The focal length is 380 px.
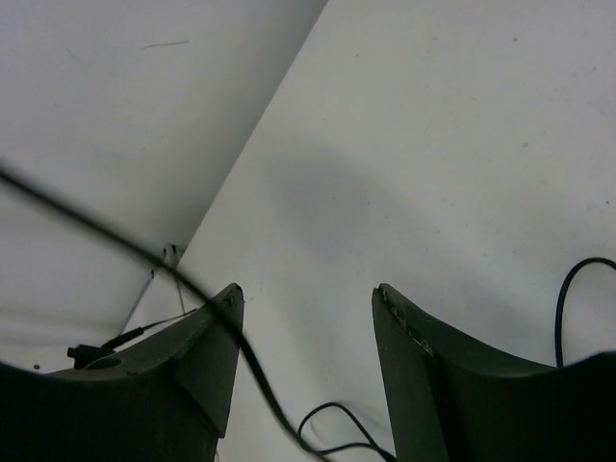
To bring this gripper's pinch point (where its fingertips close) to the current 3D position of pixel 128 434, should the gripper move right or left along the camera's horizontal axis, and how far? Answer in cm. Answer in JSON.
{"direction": "left", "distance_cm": 2.6}

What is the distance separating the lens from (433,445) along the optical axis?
7.7 cm

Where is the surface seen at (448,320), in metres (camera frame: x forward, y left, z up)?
(0.281, -0.103, -0.065)

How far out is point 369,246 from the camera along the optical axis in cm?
36.4

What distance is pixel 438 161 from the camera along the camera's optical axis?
33.1 centimetres

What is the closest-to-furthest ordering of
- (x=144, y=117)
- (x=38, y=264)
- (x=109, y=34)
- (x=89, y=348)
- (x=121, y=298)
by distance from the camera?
1. (x=89, y=348)
2. (x=109, y=34)
3. (x=144, y=117)
4. (x=38, y=264)
5. (x=121, y=298)

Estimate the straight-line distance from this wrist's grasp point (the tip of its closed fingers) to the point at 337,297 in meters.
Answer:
0.233

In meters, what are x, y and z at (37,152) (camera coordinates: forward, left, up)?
(0.613, 0.449, 0.134)

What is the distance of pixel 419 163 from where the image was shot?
347 millimetres

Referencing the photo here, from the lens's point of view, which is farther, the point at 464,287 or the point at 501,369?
the point at 464,287

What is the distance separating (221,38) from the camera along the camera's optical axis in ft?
2.052

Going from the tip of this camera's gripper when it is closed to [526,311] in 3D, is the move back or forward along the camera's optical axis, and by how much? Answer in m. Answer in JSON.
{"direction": "forward", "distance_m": 0.094}

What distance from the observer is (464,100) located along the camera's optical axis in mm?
329

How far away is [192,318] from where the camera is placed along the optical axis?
4.16 inches

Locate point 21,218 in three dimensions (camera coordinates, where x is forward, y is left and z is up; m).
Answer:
(0.655, 0.507, 0.026)

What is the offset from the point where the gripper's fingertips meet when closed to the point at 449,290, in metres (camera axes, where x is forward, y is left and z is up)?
(0.139, -0.108, -0.020)

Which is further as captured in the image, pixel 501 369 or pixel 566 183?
pixel 566 183

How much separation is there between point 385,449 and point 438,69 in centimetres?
33.9

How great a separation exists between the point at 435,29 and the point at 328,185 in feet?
0.640

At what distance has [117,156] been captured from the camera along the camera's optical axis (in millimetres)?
664

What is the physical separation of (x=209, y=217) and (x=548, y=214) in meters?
0.542

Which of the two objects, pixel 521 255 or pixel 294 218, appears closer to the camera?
pixel 521 255

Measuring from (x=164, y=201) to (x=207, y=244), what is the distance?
0.555 feet

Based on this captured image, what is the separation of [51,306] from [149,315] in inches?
8.54

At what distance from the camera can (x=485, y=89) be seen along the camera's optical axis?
0.316 metres

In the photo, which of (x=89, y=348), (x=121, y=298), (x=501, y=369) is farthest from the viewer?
(x=121, y=298)
